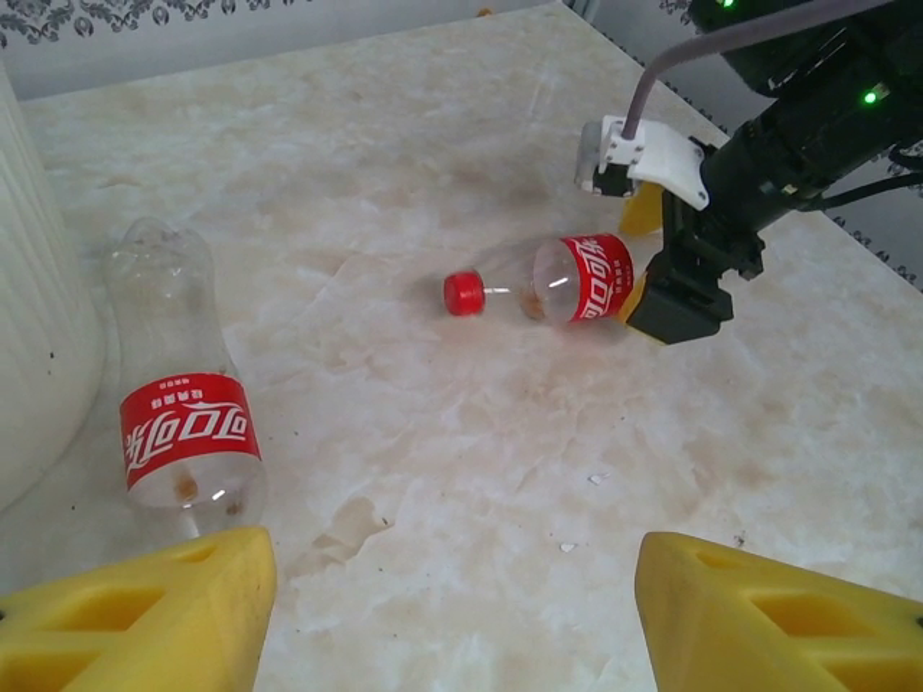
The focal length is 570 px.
**Question:** Is the red Coca-Cola label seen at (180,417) located left of the jaws in this frame?
**Answer:** Yes

**Question:** Is the red cap seen at (463,289) more than 10 cm from the gripper's fingertips in a straight line?
**Answer:** Yes

**Question:** Considering only the image's vertical axis, to reach the red Coca-Cola label, which way does the red cap seen at (463,289) need to move?
**Answer:** Down

